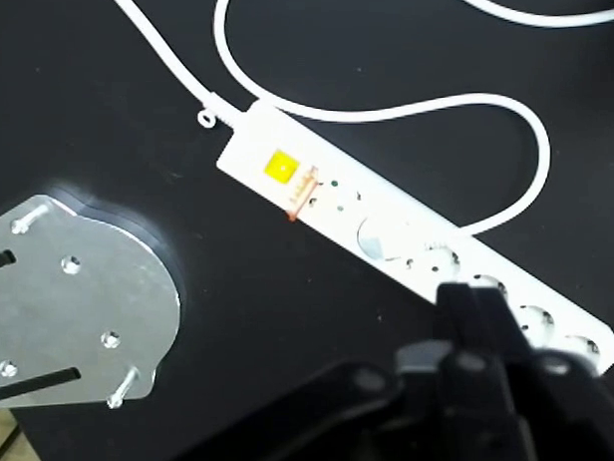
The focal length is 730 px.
Measured point to point, the point at x=357, y=338 and the white power strip @ x=362, y=215 are 0.12 meters apart.
The image puts the white power strip @ x=362, y=215 at a depth of 0.51 meters.
From where the picture was taken, the point at x=357, y=338 is about 0.59 meters away.
The distance from the camera to the point at x=491, y=188 is 0.53 meters.
Looking at the point at x=19, y=445 and the point at x=211, y=199, the one further back is the point at x=19, y=445.
As the crow flies, the point at x=211, y=199 to the point at x=409, y=178 is 0.15 meters.
From the lens, the point at x=409, y=178 is about 0.53 meters away.
